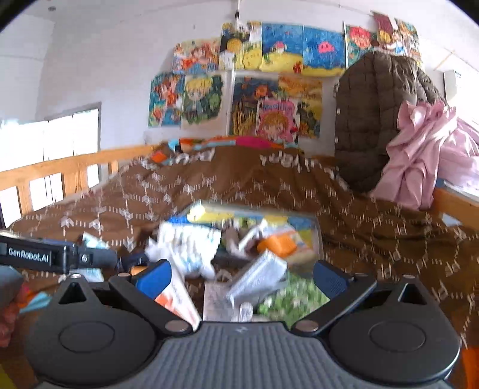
**Of the silvery package @ 260,279 and the brown PF-print blanket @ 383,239, which lies nearer to the camera?**
silvery package

**How long is the silvery package @ 260,279 at its longest point? Answer in mm. Number only.**
91

